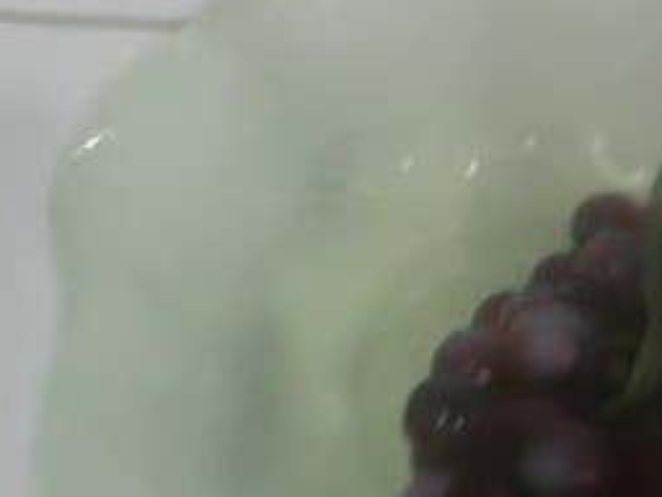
Input: depth from camera for the point at column 249, row 438
Report lengths in m. Just the number.
Output: 0.291
Input: In this picture, how far from the camera is the point at column 184, row 244? Report lengths in m. Just the number.
Output: 0.309
Input: Could you check if the point at column 218, row 234 is closer to the camera than 0.14 m?
Output: No.
Input: How far off is the point at column 303, row 296 from whoever took this picture? Report lengths in m. Just the number.
Output: 0.302
Input: what is distance of the point at column 521, row 37 to the camera
Report lengths in m. Just the number.
Output: 0.317
